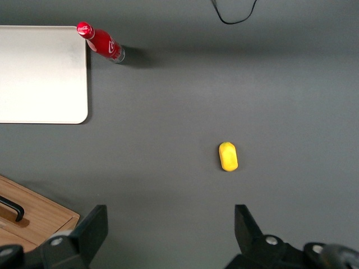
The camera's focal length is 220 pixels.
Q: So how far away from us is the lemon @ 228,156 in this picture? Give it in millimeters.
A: About 577 mm.
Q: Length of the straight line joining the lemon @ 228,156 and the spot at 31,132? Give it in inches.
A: About 22 in.
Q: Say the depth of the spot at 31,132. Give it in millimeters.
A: About 619 mm.
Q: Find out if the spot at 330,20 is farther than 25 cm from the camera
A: Yes.
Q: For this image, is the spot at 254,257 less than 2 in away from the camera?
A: No.
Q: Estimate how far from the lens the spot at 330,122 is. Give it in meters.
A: About 0.61 m.
